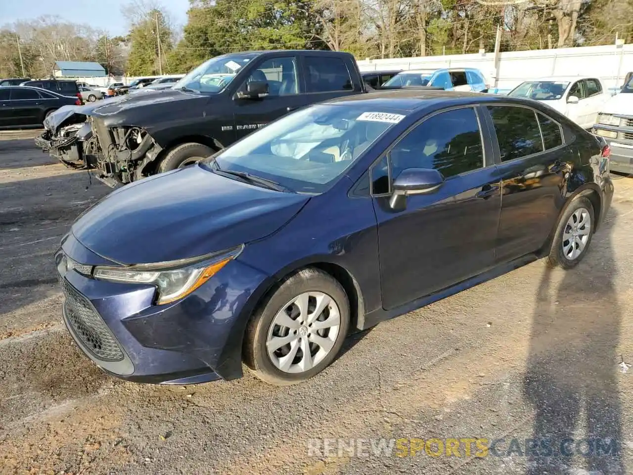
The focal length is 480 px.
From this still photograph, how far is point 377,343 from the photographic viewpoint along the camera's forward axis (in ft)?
11.0

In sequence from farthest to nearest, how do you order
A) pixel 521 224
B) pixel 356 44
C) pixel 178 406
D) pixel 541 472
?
1. pixel 356 44
2. pixel 521 224
3. pixel 178 406
4. pixel 541 472

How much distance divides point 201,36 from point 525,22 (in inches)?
1482

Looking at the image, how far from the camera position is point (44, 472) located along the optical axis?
7.39ft

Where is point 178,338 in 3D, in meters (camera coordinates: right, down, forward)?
(-0.70, 0.51, 2.44)

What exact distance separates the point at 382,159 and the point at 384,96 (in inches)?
39.3

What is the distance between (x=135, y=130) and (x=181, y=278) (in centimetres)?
407

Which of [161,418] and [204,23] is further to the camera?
[204,23]

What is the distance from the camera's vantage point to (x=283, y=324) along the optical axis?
8.92 ft

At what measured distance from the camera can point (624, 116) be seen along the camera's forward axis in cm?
783

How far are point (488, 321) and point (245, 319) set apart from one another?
203cm

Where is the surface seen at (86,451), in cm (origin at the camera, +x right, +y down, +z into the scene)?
(-114, 106, 239)

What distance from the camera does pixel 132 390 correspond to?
286cm

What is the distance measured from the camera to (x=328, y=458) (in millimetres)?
2359

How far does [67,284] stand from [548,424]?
8.96 feet

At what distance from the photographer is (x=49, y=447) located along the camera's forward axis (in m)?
2.41

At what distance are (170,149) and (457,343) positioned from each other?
4285 millimetres

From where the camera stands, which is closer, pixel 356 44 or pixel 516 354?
pixel 516 354

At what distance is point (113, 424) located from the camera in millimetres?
2580

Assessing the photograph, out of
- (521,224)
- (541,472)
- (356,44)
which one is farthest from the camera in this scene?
(356,44)

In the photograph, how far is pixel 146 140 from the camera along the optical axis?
19.2 feet

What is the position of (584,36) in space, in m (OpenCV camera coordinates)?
(19.91, -14.95, 35.72)

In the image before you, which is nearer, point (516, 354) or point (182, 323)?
point (182, 323)
